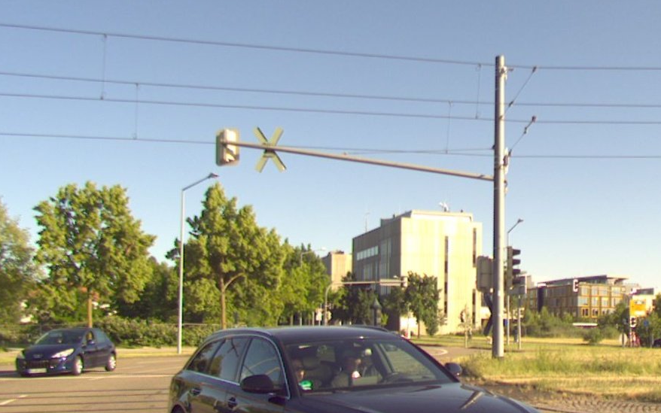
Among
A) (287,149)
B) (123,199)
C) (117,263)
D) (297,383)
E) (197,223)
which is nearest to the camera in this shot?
(297,383)

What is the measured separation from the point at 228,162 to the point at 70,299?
909 inches

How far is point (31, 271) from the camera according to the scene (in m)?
47.3

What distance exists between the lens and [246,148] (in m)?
20.5

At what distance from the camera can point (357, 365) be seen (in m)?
7.59

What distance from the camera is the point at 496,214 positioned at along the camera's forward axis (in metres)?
20.5

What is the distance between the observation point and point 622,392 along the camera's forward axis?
1347 centimetres

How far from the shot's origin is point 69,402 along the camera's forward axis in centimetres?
1570

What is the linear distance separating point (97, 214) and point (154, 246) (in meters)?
3.89

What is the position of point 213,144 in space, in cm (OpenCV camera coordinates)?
(-300, -153, 2095)

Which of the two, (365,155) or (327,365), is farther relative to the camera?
(365,155)

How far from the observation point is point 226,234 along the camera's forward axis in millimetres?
48757

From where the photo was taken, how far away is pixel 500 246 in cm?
2038

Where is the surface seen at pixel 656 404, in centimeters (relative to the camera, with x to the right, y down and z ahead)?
(534, 313, 1148)

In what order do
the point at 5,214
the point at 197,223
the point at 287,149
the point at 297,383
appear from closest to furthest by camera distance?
the point at 297,383 < the point at 287,149 < the point at 5,214 < the point at 197,223

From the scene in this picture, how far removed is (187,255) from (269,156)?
30.0 m

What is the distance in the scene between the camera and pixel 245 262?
4956 centimetres

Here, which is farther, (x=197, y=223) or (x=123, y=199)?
(x=197, y=223)

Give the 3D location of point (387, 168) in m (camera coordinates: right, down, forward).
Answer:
(1.60, -1.01, 20.66)

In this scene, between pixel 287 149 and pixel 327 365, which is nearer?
pixel 327 365

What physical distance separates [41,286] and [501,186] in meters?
27.9

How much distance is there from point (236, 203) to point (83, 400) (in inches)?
1355

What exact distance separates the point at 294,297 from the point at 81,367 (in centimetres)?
4882
